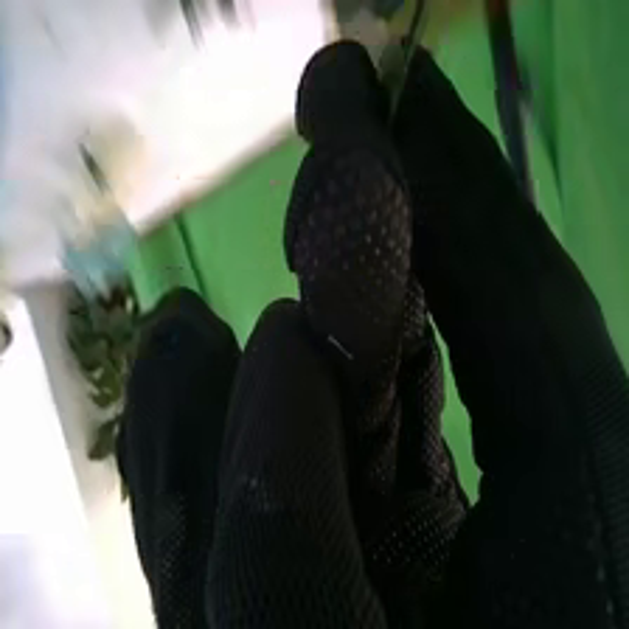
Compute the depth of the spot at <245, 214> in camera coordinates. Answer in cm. 126.2 cm
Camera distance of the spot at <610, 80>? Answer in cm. 101.6 cm
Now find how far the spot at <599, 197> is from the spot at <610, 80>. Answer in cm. 20.9 cm
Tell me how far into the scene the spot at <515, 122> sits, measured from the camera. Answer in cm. 33.6 cm
